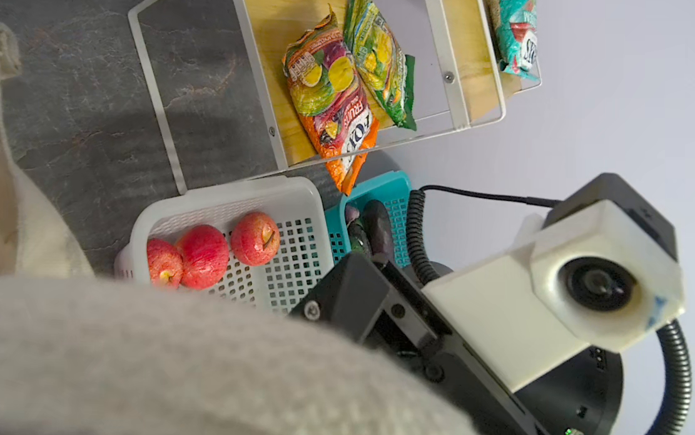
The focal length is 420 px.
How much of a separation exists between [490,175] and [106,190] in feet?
1.954

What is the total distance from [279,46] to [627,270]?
357 mm

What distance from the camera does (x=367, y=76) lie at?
0.529m

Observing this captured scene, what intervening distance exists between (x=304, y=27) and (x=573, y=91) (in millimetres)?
440

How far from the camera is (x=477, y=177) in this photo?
0.758 meters

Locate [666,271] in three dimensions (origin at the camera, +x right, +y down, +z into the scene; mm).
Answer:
(93, 14, 136)

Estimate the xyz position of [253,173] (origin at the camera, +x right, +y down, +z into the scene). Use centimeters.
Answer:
(-13.5, -6.1, 58.8)

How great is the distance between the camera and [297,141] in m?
0.417

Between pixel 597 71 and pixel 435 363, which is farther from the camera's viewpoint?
pixel 597 71

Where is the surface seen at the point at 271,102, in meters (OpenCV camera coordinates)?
(-0.072, -0.103, 0.386)

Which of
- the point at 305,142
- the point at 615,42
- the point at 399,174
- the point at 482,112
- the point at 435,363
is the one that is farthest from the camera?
the point at 399,174

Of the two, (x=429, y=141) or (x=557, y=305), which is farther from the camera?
(x=429, y=141)

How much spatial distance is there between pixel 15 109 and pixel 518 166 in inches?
27.12

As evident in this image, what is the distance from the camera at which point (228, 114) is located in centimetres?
55.8

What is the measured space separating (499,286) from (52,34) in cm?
44.1

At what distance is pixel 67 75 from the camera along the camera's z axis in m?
0.380

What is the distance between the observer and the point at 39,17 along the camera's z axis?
14.22 inches

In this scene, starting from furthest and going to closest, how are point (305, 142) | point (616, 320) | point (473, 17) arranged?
point (305, 142)
point (473, 17)
point (616, 320)

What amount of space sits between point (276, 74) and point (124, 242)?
0.223m

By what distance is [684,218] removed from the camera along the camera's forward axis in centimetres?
64.0

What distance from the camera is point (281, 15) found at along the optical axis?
41.5 cm

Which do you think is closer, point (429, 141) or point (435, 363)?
point (435, 363)

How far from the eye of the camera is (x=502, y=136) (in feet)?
2.367
